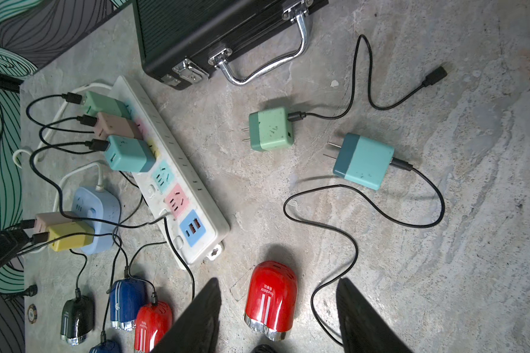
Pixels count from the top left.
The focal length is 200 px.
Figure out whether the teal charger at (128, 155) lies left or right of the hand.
left

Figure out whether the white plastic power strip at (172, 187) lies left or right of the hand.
left

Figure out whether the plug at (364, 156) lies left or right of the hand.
right

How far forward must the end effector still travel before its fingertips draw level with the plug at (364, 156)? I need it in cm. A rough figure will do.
12cm

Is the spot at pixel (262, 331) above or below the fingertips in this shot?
below

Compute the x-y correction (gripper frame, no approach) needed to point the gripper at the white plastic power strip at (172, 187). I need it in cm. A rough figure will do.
14cm to the left, 5cm down

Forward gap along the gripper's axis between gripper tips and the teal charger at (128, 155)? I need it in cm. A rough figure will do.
17cm

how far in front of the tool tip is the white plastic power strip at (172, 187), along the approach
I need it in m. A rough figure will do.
0.17m

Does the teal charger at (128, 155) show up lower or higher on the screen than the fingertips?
higher

